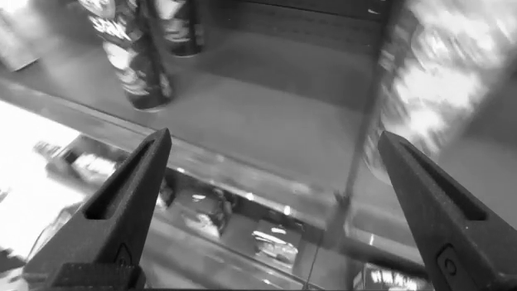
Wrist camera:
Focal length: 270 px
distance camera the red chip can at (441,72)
21.1cm
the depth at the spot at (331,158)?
34.2cm
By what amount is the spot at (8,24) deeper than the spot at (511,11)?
27.2cm
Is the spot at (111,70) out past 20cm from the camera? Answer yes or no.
Yes
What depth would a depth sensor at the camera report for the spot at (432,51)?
20.8cm
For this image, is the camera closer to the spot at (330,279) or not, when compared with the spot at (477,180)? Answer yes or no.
No
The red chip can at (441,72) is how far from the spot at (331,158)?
15.9cm
